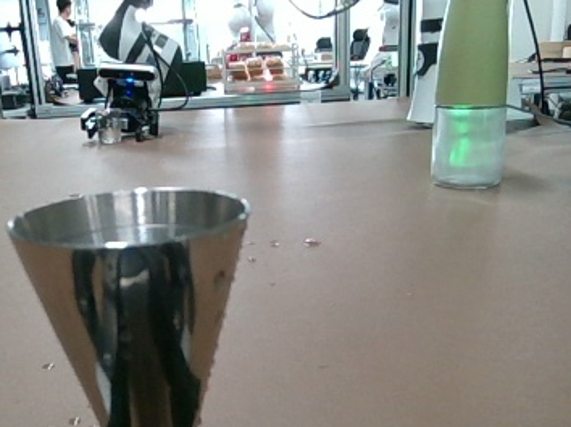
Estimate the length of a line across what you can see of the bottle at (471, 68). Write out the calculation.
Physical size ≈ 6.7 cm
Edge pixels: (437, 67), (506, 70)
Size in the image = sqrt((506 - 437)^2 + (70 - 67)^2) = 69 px
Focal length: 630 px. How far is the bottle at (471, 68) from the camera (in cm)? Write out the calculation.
Depth = focal length * physical size / size in the image = 630 * 6.7 / 69 = 61.2 cm
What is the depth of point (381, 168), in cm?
78.5
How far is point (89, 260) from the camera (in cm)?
10.8
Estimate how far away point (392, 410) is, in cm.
26.2
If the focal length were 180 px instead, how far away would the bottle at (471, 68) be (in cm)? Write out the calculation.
Depth = focal length * physical size / size in the image = 180 * 6.7 / 69 = 17.5 cm
